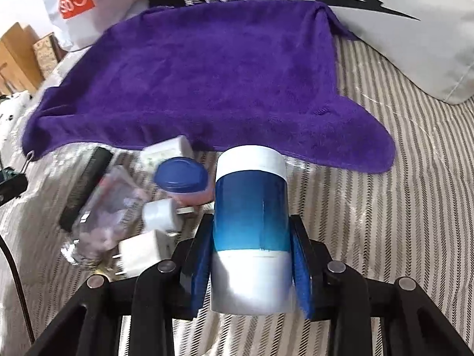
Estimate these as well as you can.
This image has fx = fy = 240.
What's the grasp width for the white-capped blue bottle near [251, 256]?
roughly 3.1 cm
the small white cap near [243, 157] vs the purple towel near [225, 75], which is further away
the purple towel
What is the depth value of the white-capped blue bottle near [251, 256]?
roughly 8.5 cm
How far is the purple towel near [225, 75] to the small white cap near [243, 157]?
roughly 15.2 cm
